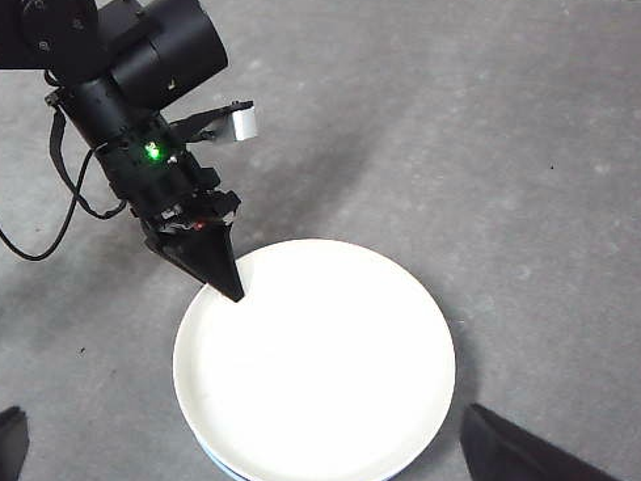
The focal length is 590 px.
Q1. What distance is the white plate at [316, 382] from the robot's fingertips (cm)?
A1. 33.4 centimeters

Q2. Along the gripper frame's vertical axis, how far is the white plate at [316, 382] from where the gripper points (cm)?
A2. down 16.1 centimeters

